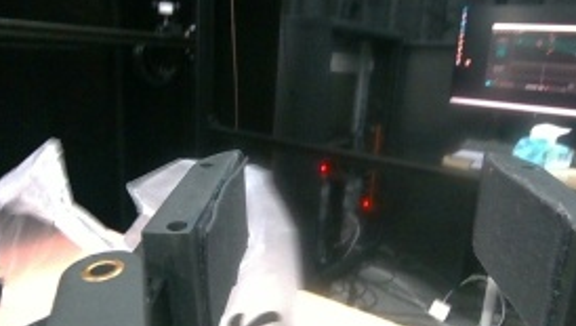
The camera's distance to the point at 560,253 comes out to 0.07 m.
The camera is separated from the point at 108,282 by 0.07 m.
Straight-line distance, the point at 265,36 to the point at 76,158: 0.74 m.
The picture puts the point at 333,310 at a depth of 0.62 m.
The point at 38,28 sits 1.21 m from the camera.
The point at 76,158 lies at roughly 1.52 m from the camera.
